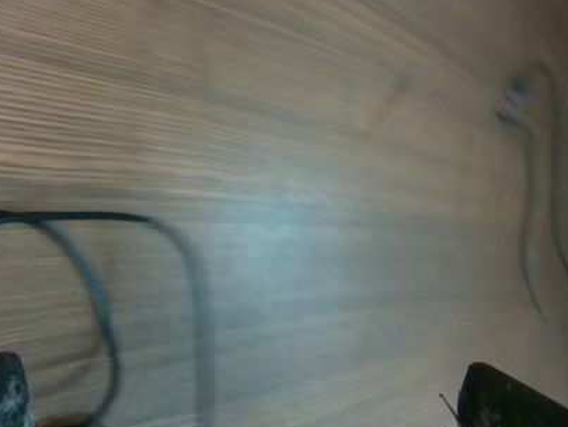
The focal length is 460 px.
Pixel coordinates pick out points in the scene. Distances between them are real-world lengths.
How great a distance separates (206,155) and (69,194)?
79 mm

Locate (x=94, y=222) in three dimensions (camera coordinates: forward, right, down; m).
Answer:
(0.207, -0.089, 0.004)

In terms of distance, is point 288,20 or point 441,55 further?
point 441,55

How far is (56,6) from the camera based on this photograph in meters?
0.192

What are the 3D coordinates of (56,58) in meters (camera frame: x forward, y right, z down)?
(0.193, -0.100, -0.068)

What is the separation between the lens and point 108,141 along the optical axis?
0.211m

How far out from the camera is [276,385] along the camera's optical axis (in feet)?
0.984

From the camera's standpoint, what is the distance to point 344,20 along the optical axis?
336 mm

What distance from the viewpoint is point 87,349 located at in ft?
0.679

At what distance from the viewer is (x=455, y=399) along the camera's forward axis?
495mm

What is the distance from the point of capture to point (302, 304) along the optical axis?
0.314 metres

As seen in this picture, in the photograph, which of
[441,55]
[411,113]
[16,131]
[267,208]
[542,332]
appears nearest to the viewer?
[16,131]

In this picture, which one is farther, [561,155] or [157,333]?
[561,155]

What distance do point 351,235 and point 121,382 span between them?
0.198 meters

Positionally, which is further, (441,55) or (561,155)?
(561,155)

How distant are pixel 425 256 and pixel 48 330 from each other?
0.338 meters

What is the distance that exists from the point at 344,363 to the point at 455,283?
0.190m

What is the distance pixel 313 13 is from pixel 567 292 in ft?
2.310

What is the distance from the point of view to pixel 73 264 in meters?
0.201

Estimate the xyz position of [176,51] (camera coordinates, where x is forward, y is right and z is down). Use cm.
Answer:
(23.6, -5.7, -8.5)

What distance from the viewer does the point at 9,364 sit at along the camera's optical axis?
0.278 feet

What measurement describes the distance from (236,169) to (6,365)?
0.195 meters

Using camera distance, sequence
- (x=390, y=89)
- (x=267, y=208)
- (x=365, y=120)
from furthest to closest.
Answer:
(x=390, y=89) → (x=365, y=120) → (x=267, y=208)
